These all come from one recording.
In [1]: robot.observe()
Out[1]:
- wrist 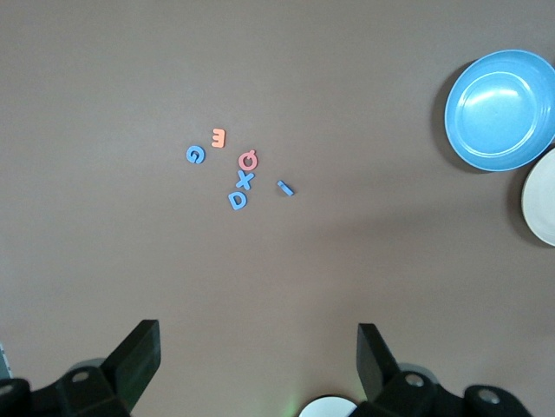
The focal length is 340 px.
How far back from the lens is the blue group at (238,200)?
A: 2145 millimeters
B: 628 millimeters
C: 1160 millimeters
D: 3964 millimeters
B
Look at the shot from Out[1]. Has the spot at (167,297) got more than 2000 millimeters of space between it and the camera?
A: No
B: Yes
A
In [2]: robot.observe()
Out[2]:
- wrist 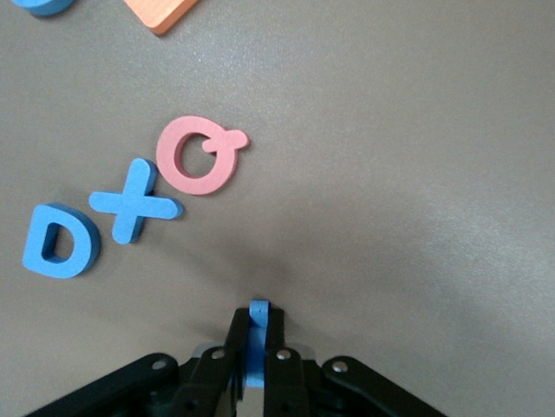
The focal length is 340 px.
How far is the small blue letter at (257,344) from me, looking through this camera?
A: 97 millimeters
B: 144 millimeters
B
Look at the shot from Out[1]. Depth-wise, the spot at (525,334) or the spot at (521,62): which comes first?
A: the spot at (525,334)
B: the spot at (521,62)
B
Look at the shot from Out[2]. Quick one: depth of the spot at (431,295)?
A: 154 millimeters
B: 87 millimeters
A
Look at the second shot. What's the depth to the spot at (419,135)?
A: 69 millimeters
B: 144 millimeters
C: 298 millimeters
B
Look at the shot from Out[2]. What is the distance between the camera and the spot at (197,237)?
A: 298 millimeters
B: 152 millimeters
B
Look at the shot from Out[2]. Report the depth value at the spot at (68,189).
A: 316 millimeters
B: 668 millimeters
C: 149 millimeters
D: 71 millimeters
C
